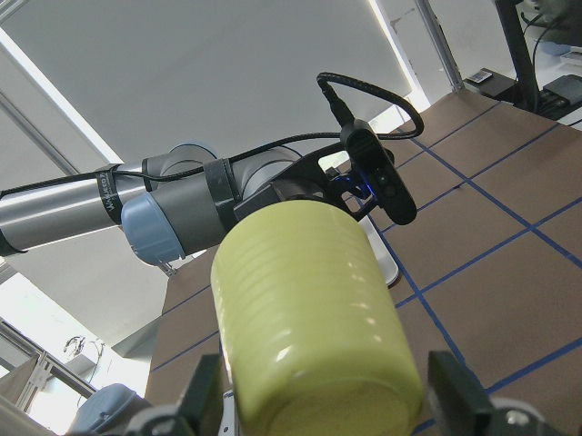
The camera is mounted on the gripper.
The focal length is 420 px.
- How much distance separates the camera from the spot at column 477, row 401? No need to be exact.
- Looks like 11 cm.
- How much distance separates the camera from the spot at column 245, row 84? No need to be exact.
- Looks like 224 cm.
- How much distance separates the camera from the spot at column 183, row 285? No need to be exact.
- Looks like 143 cm.
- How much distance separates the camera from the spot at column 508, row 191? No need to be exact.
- Looks like 89 cm.
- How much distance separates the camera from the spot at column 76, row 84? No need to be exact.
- Looks like 212 cm.
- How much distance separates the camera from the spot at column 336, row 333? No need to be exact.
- Looks like 13 cm.
